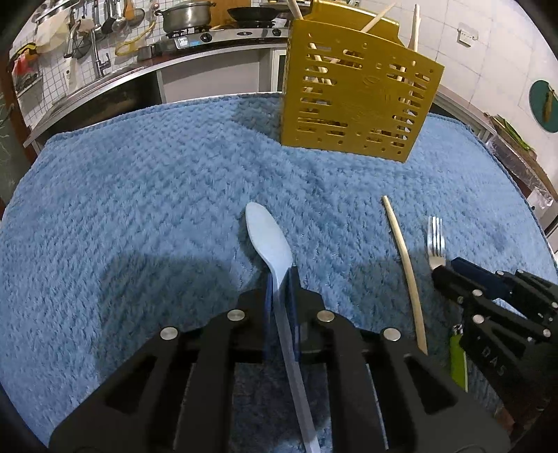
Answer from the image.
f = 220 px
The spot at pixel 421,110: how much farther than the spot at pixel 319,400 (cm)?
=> 8.1
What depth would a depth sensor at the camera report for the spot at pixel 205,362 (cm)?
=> 5.3
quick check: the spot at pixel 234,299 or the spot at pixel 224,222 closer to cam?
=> spot at pixel 234,299
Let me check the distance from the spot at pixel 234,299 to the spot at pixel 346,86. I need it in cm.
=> 18.8
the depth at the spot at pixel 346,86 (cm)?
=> 15.6
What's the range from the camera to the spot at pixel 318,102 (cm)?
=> 17.3
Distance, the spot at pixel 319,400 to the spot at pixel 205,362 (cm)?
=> 7.4
